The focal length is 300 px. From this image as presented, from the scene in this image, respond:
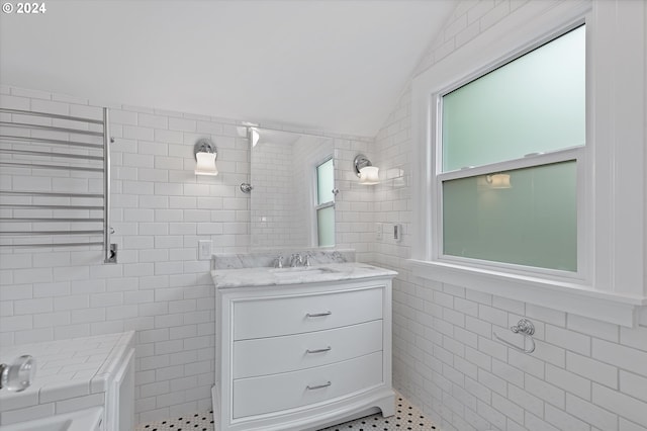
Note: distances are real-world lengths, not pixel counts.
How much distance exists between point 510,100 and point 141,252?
243 cm

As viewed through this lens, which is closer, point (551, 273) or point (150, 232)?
point (551, 273)

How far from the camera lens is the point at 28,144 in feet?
5.69

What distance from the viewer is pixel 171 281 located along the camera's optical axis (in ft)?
6.69

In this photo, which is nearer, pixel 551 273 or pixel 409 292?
pixel 551 273

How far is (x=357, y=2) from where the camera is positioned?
172 cm

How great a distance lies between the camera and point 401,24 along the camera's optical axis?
188 centimetres

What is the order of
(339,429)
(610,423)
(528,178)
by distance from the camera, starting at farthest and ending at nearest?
(339,429) > (528,178) > (610,423)

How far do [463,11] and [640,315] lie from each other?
5.81 feet

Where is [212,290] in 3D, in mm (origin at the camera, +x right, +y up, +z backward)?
(-794, -540, -2131)

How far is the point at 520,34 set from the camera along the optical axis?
1.48 m

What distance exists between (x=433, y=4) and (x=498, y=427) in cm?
244

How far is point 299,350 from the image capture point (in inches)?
71.9

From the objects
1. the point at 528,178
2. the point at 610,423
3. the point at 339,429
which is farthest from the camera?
the point at 339,429

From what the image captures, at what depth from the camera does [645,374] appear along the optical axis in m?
1.06

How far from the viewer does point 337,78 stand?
7.05ft

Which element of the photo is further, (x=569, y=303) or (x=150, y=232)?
(x=150, y=232)

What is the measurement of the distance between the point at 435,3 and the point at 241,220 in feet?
6.27

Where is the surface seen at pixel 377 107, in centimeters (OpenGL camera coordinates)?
(44, 87, -241)

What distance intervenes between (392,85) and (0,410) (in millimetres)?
2799

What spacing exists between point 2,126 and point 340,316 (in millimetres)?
2257

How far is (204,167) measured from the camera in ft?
6.73

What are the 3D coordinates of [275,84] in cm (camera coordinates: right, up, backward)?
(-34, 92, -208)
